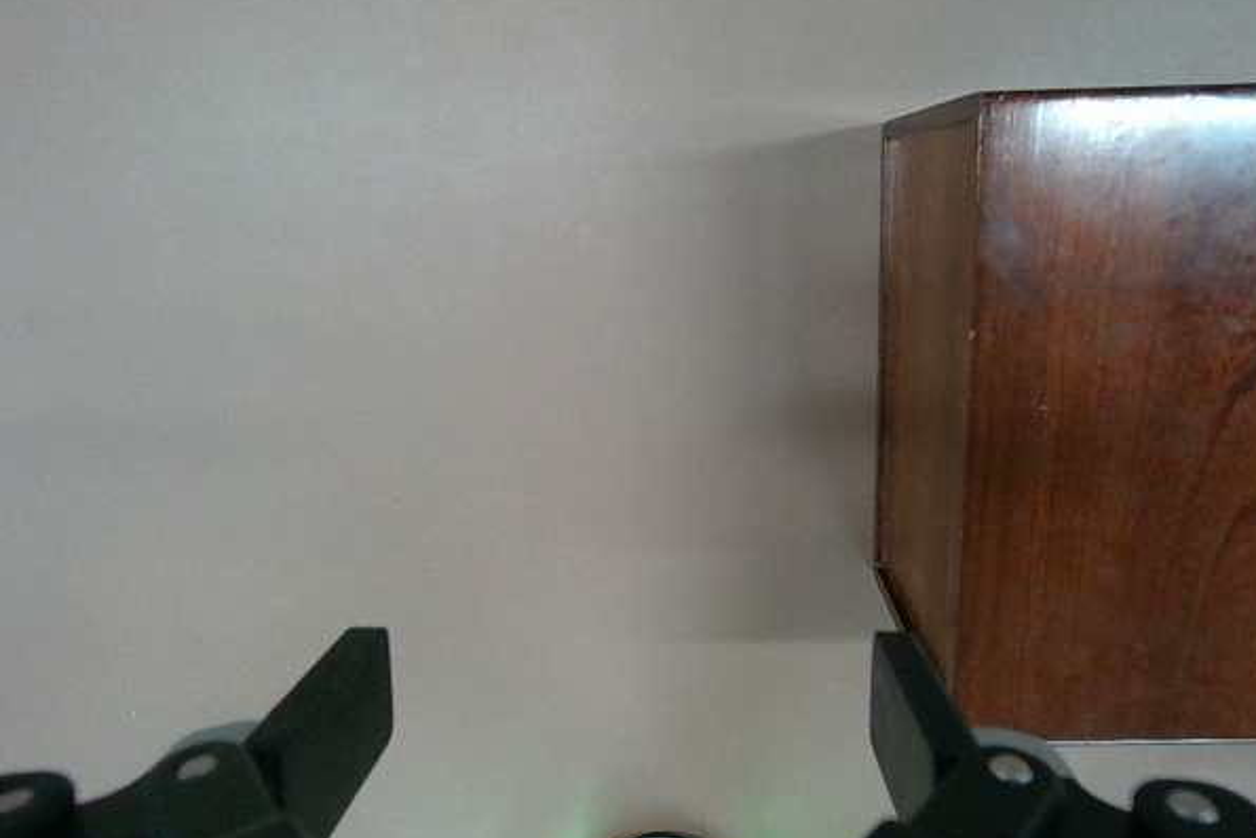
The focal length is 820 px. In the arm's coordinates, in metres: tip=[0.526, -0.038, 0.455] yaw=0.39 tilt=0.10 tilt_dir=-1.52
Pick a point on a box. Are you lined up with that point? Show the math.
Box: at (1140, 408)
Where the gripper would land: (687, 339)
Offset right in the picture ≈ 0.230 m
Offset up in the picture ≈ -0.007 m
Picture right, in the arm's axes = (cos(yaw), sin(yaw)) = (cos(0.39), sin(0.39)) = (0.925, 0.380)
Picture up, in the arm's axes = (-sin(yaw), cos(yaw)) = (-0.380, 0.925)
Move = offset right × picture right + offset up × picture up = 0.230 × (0.925, 0.380) + (-0.007) × (-0.380, 0.925) = (0.215, 0.081) m
Goal = tip + move = (0.526, -0.038) + (0.215, 0.081) = (0.741, 0.043) m
Distance to move = √(0.215² + 0.081²) = 0.230 m
Lined up (within 0.02 m)? 0.230 ≥ 0.02, so no
